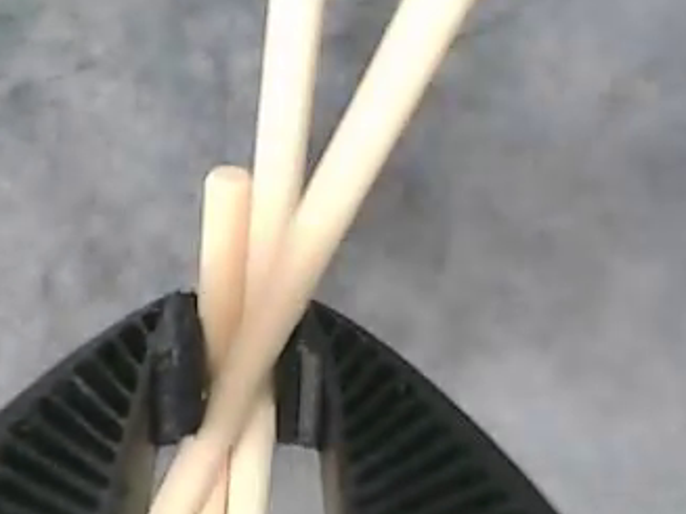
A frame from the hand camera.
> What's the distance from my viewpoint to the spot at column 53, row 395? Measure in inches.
approximately 4.1in
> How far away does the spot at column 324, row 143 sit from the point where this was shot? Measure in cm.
approximately 12.9cm
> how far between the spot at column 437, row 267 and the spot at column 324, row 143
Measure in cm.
approximately 2.7cm
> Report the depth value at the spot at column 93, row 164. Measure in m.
approximately 0.130m
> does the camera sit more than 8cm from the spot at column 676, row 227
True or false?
true
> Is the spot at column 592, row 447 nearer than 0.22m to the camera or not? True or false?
true
